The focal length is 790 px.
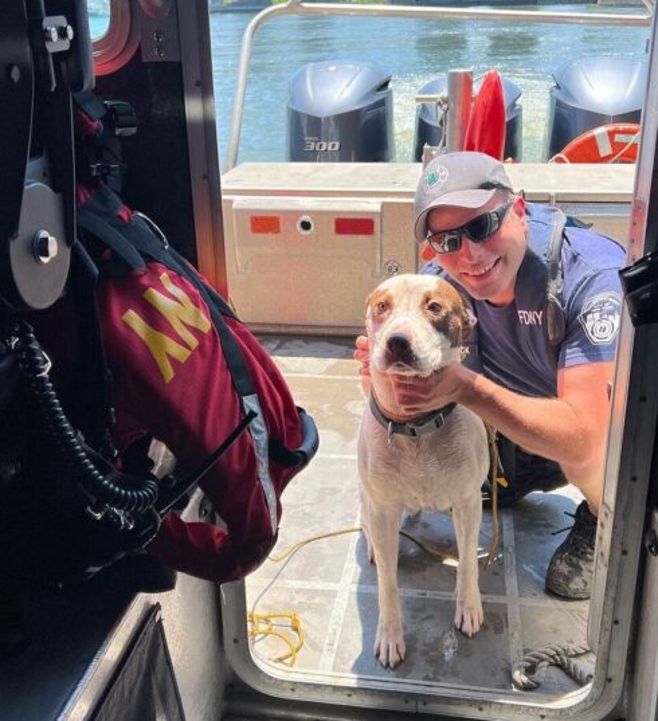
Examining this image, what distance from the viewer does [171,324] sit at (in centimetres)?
114

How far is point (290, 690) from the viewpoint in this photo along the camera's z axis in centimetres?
208

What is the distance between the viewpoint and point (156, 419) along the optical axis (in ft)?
3.74

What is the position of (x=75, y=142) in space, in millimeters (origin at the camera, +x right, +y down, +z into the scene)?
(-369, -317, 1165)

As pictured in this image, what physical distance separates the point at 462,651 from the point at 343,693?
415mm

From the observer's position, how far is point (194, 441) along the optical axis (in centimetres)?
114

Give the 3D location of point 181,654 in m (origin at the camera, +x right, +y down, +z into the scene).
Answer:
(-0.33, 0.66, 1.75)

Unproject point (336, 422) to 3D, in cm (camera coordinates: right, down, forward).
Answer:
(3, 29, 369)

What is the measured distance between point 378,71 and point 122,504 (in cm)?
645

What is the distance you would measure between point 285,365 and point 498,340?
1.88 m

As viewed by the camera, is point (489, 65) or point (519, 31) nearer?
point (489, 65)

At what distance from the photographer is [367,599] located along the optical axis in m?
2.50

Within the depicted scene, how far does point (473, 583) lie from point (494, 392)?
61 centimetres

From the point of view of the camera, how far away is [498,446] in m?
2.88

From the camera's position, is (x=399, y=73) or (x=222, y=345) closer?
(x=222, y=345)

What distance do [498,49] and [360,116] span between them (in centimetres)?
978

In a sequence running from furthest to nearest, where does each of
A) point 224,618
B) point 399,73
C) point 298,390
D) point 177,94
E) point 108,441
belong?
1. point 399,73
2. point 298,390
3. point 224,618
4. point 177,94
5. point 108,441

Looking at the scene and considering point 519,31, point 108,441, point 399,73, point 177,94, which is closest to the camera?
point 108,441

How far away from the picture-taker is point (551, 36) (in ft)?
55.2

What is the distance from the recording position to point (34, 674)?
3.91 ft

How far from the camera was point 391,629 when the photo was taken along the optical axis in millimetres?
2232

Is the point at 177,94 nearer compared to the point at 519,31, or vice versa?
the point at 177,94

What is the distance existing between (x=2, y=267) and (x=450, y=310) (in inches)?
51.9
